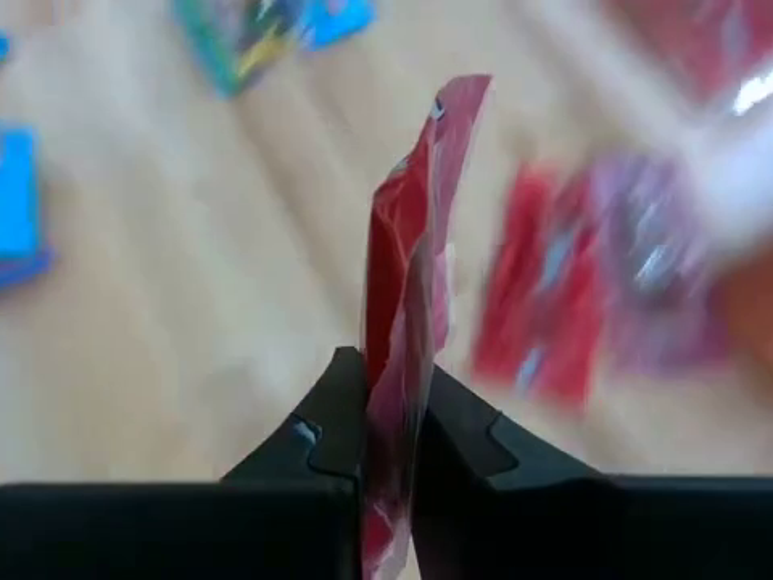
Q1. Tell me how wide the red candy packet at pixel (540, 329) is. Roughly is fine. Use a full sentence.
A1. Edge to edge, the red candy packet at pixel (540, 329) spans 55 millimetres.

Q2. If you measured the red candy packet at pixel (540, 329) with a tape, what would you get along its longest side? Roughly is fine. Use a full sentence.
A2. At full length, the red candy packet at pixel (540, 329) measures close to 110 millimetres.

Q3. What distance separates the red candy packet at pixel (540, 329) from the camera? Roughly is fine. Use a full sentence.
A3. The red candy packet at pixel (540, 329) is at a depth of 246 millimetres.

